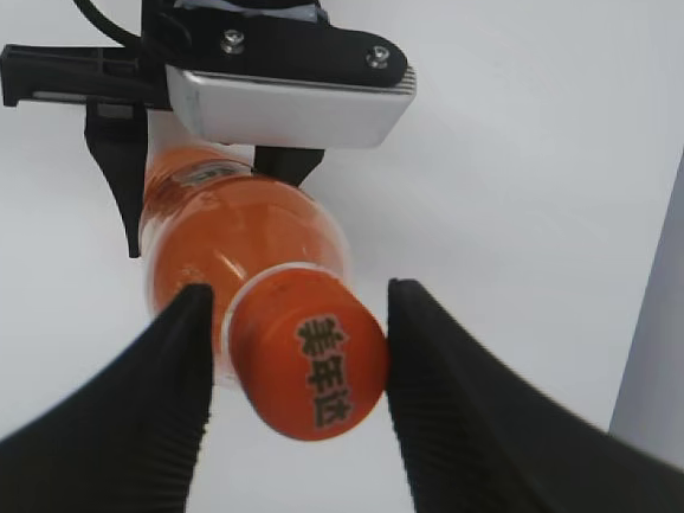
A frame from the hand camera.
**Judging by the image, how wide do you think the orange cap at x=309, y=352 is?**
2.8 centimeters

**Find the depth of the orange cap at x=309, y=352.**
10.7 centimeters

